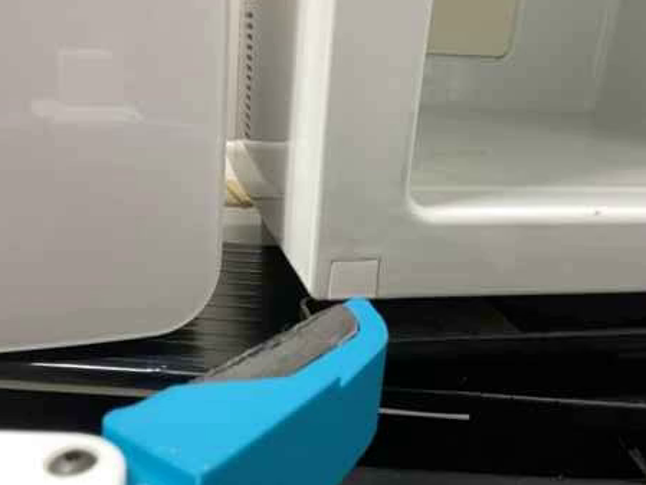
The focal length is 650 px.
The distance between the lens and the spot at pixel (x=200, y=157) is 25 centimetres.
Measured from the camera, the spot at pixel (x=25, y=298) is 26 centimetres away.
Between the spot at pixel (x=97, y=392) and the spot at pixel (x=39, y=42), the more distant from the lens is the spot at pixel (x=97, y=392).
The range from the camera to the spot at pixel (x=315, y=289) is 25 centimetres.
The distance from the camera to the spot at pixel (x=403, y=297) is 26 centimetres.
The distance between the lens and the spot at pixel (x=507, y=41) is 57 centimetres.
The real-world distance between the spot at pixel (x=403, y=297) and the spot at pixel (x=200, y=157) is approximately 10 centimetres.
